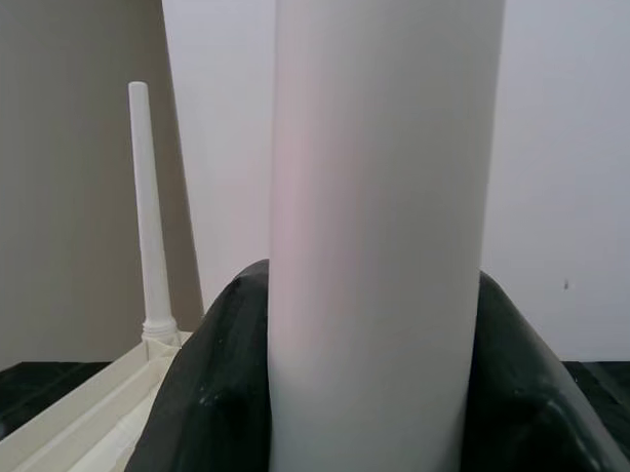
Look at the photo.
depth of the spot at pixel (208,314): 68 millimetres
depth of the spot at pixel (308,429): 60 millimetres
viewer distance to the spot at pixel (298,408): 60 millimetres
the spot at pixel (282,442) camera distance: 61 millimetres
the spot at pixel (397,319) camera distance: 57 millimetres
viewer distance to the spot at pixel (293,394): 60 millimetres
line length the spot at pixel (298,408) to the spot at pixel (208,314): 21 millimetres
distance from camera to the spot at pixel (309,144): 57 millimetres
